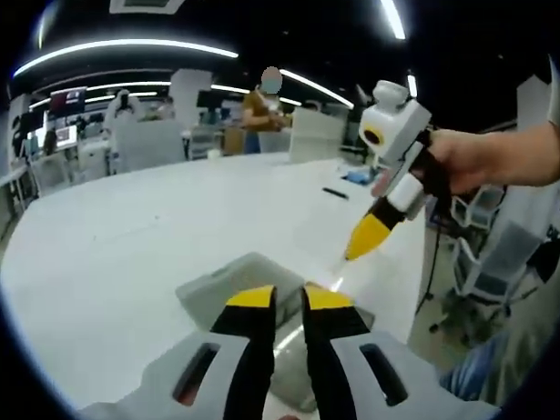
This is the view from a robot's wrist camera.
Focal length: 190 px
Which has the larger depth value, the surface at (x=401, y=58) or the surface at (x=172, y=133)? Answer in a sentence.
Of the pair the surface at (x=401, y=58) and the surface at (x=172, y=133), the one farther out is the surface at (x=401, y=58).
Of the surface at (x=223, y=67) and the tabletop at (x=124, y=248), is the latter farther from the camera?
No.
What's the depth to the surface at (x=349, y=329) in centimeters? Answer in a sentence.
Seen from the camera, the surface at (x=349, y=329) lies at a depth of 6.5 cm.
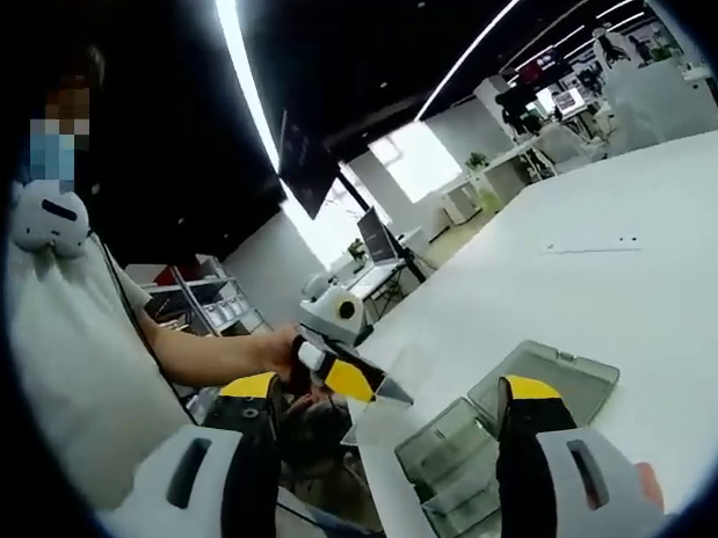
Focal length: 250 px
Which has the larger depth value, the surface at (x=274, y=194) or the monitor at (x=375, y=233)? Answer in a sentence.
Of the pair the surface at (x=274, y=194) and the monitor at (x=375, y=233), the one farther out is the surface at (x=274, y=194).
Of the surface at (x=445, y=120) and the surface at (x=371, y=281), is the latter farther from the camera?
No.
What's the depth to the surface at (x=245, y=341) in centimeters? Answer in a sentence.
Seen from the camera, the surface at (x=245, y=341) lies at a depth of 32.8 cm.
